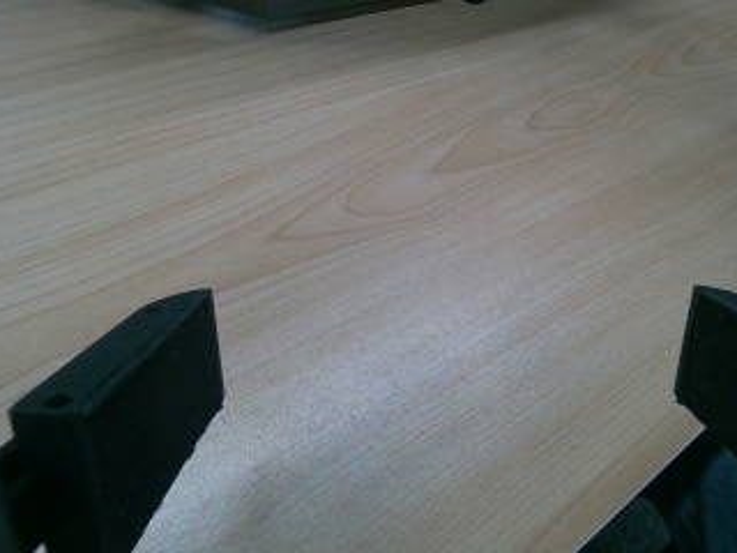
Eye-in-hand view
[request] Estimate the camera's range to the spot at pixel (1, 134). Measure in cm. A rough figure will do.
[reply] 23
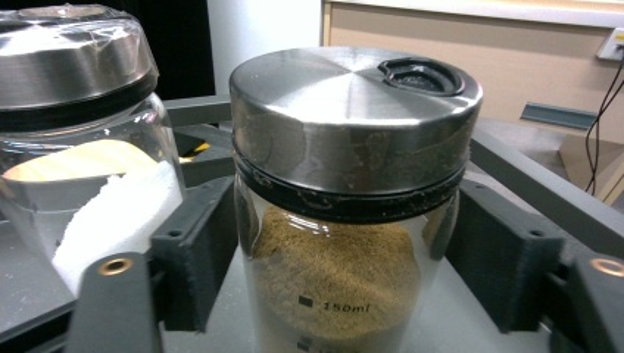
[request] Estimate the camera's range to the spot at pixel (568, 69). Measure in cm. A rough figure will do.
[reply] 116
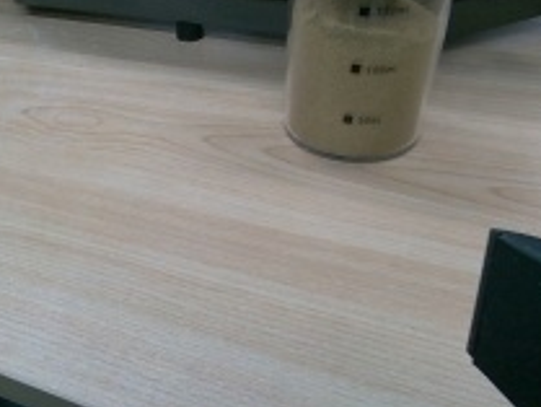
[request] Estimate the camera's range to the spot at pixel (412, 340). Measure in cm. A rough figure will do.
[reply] 17
